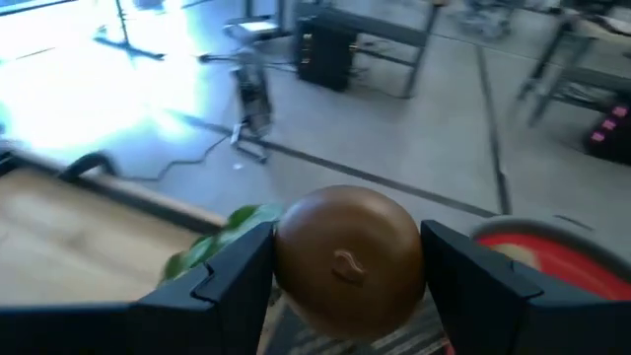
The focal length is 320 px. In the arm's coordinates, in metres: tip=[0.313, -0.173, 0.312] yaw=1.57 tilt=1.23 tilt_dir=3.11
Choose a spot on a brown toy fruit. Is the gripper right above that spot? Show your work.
Brown toy fruit: pixel (349, 255)
Spot straight below the gripper: (352, 231)
Offset right in the image: about -0.005 m
Offset up in the image: about -0.022 m
Image right, in the arm's axes = (cos(yaw), sin(yaw)) = (cos(1.57), sin(1.57)) = (0.001, 1.000)
Image up, in the arm's axes = (-sin(yaw), cos(yaw)) = (-1.000, 0.001)
Move = offset right * image right + offset up * image up = -0.005 * (0.001, 1.000) + (-0.022) * (-1.000, 0.001) = (0.022, -0.005) m
New position = tip + move = (0.313, -0.173) + (0.022, -0.005) = (0.335, -0.178) m
Distance to move = sqrt(0.022^2 + (-0.005)^2) = 0.023 m
Lined up (within 0.02 m)? 0.023 >= 0.02, so no
